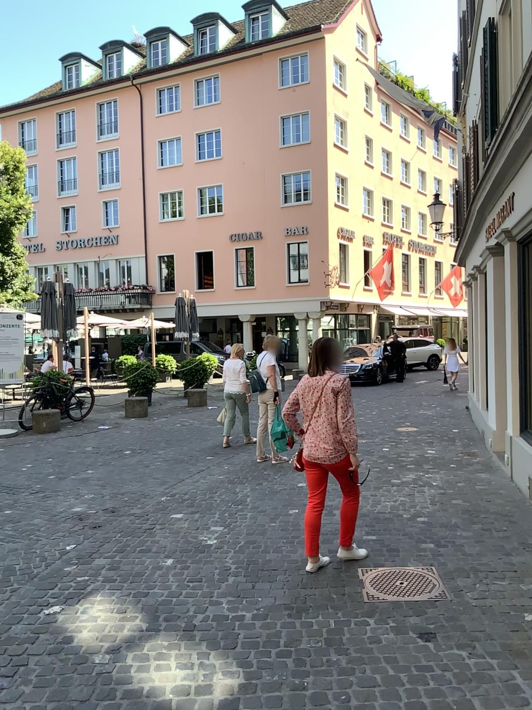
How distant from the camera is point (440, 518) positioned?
4.94m

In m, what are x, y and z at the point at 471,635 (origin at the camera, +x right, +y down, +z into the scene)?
(1.05, 1.46, 3.06)

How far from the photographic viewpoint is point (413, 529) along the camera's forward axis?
471cm

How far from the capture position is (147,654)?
3.02 meters

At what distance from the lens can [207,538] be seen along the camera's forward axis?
15.6ft

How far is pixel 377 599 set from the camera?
352 centimetres

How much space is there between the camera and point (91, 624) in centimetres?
337

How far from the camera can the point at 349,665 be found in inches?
111

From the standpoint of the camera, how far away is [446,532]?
15.1 feet

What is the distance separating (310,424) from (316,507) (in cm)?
60

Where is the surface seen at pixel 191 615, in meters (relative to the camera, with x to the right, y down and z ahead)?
(-0.44, 1.52, 3.43)

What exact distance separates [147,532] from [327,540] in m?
1.52

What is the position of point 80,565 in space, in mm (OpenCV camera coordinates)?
(-1341, 1527, 4250)

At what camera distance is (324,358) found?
415cm
